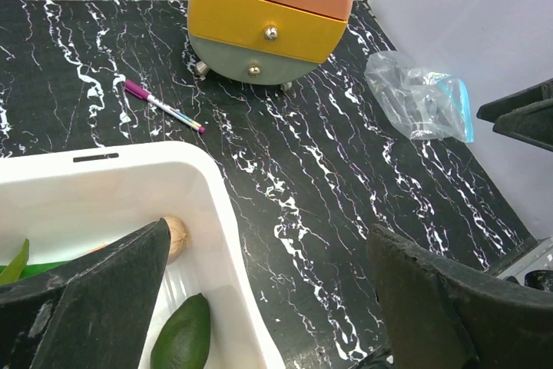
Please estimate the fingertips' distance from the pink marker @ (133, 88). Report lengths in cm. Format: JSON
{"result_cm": 44.6}

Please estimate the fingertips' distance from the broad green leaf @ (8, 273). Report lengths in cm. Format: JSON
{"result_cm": 30.9}

